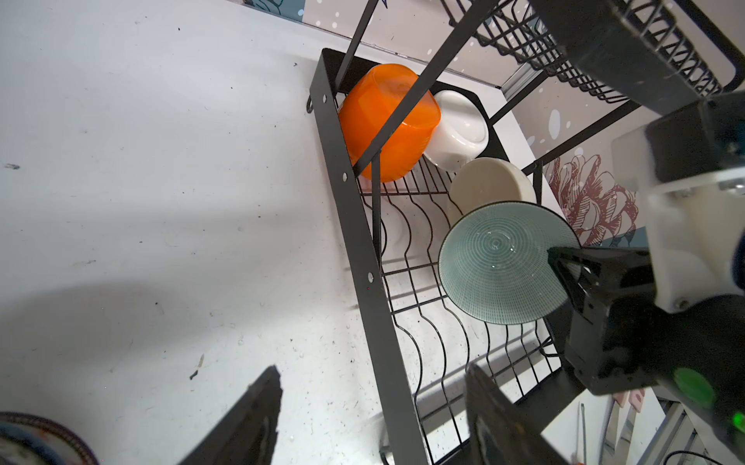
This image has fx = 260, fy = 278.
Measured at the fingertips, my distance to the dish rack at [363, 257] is 0.145 metres.
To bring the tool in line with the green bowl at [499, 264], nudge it right.
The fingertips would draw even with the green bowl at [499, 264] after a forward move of 0.145 metres.
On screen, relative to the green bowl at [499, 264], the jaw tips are lower.
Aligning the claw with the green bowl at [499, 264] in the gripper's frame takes 0.125 metres right and 0.054 metres down.
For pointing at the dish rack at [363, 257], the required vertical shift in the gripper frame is down.
